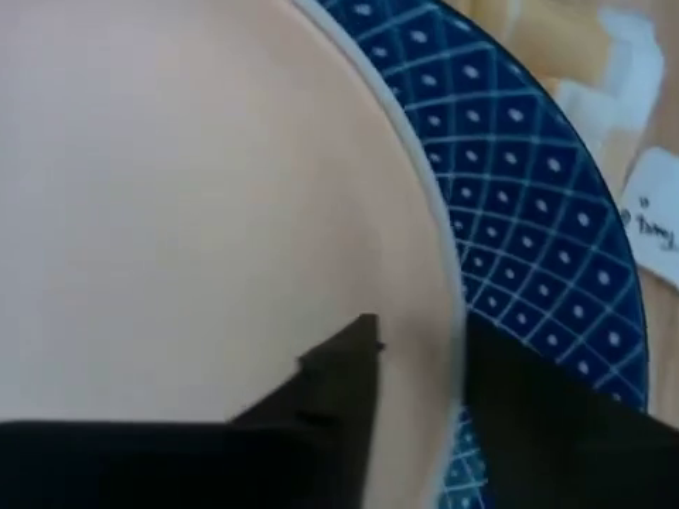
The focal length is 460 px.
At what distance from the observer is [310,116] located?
0.127m

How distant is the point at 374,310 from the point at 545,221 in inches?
2.01

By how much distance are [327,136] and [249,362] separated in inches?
2.77

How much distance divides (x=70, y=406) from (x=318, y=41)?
131mm

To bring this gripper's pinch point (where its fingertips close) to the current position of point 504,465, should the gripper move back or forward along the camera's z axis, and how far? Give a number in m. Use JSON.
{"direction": "back", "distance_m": 0.032}

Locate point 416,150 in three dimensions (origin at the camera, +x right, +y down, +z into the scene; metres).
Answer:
(0.020, -0.027, 0.117)

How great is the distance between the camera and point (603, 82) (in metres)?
0.137

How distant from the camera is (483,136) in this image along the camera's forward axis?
0.118 meters

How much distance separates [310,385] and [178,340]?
8.6 cm

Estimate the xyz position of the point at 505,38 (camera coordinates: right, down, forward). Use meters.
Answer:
(0.049, -0.064, 0.133)

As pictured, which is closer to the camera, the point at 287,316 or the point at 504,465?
the point at 504,465

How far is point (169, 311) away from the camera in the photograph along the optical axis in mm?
143

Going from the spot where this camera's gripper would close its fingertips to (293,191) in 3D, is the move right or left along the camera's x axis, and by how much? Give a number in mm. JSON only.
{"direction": "left", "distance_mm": 29}

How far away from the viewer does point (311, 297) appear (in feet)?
0.440

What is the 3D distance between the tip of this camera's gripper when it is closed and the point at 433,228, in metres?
0.029

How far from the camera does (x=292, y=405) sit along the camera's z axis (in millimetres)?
64

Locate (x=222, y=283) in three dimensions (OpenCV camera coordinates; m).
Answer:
(-0.035, 0.009, 0.141)

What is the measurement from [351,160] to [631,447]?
0.313 ft

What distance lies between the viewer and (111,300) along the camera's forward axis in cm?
14.4

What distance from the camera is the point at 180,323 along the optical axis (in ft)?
0.469

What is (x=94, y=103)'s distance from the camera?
0.136 m

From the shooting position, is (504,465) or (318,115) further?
(318,115)

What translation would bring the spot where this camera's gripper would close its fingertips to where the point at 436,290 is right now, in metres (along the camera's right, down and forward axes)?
(0.009, -0.011, 0.008)

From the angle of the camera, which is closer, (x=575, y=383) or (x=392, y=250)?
(x=575, y=383)

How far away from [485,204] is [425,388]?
2.00 inches
